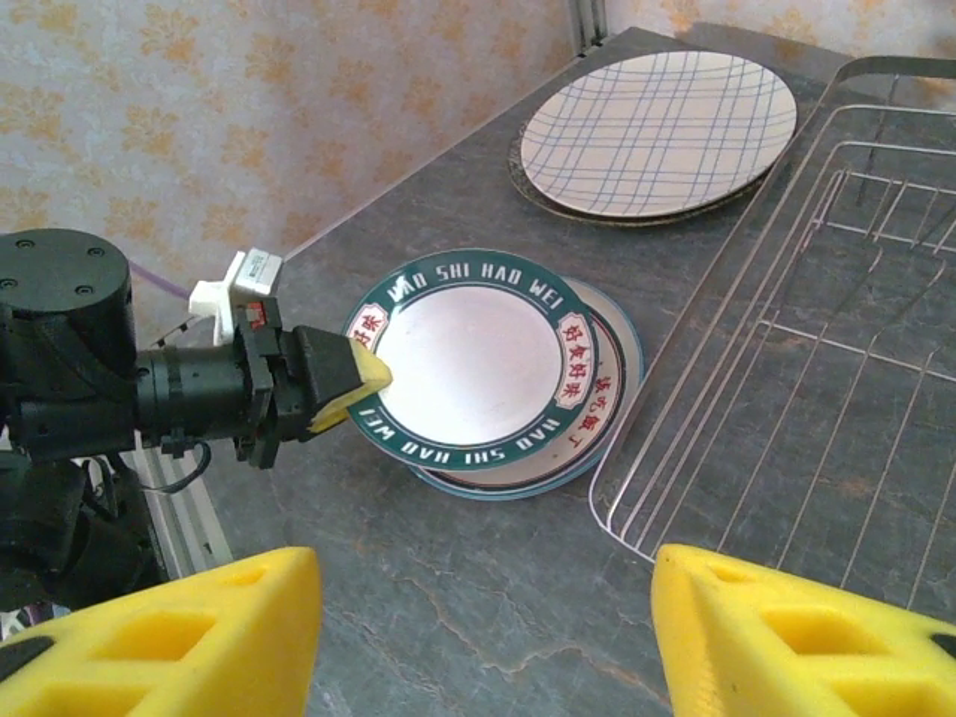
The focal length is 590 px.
1. For a two-finger grasp, how wide is the green-rimmed plate at (478, 359)?
(a) 24.8cm
(b) 14.6cm
(c) 8.6cm
(d) 5.0cm
b
2. How far does the green-rimmed plate at (478, 359) lie from the point of view of this shot?
(a) 41.4cm
(b) 20.1cm
(c) 176.9cm
(d) 85.6cm
a
3. the dish rack vs the plaid plate at (657, 127), which is further away
(a) the dish rack
(b) the plaid plate
b
